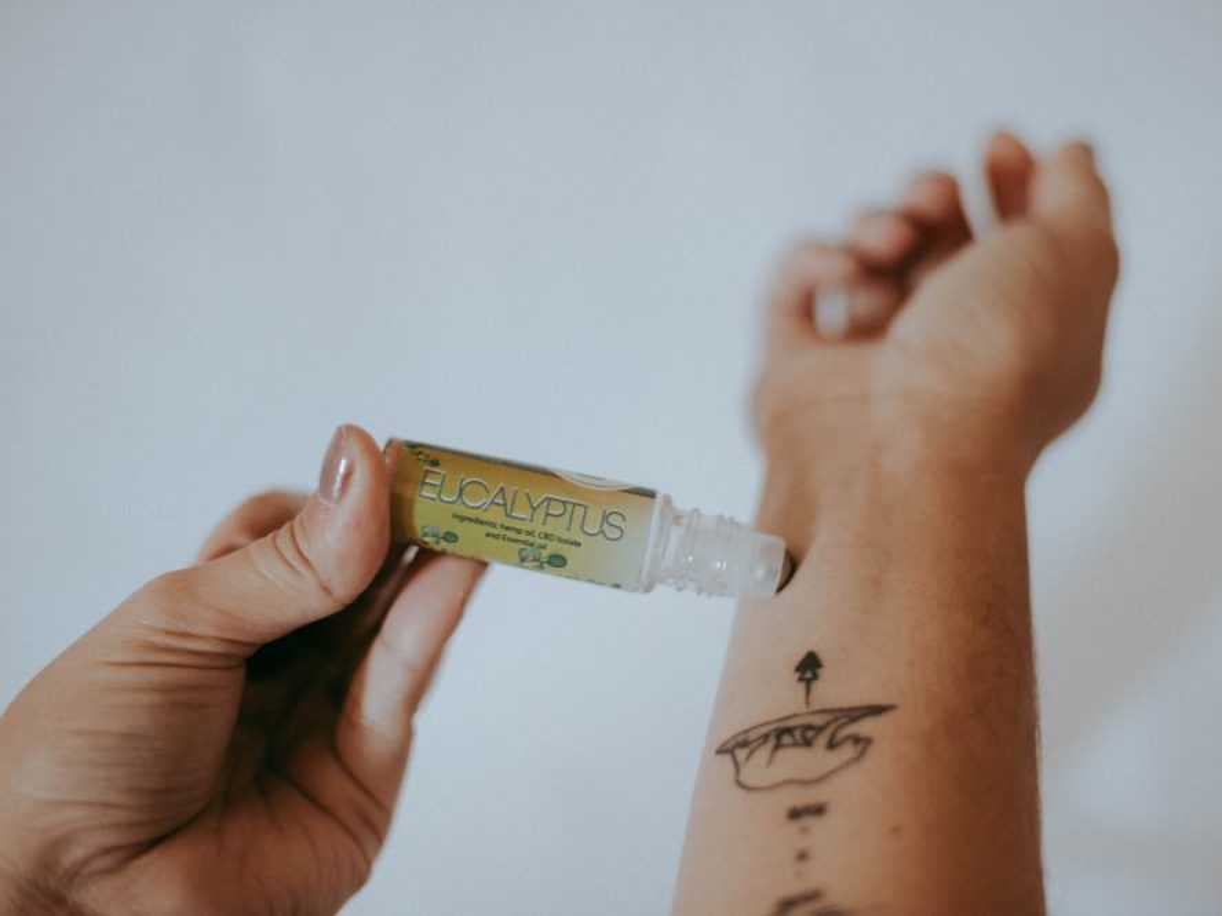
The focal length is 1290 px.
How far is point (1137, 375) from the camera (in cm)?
34.0
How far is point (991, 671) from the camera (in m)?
0.244
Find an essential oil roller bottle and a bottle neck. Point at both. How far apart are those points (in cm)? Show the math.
Essential oil roller bottle: pixel (572, 526), depth ≈ 23.3 cm
Bottle neck: pixel (715, 555), depth ≈ 25.1 cm
Difference in the image plane ≈ 2.7 cm
Depth difference = 25.1 − 23.3 = 1.8 cm
Distance = √(difference in the image plane² + depth difference²) = √(2.7² + 1.8²) = 3.2 cm
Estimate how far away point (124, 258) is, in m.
0.351
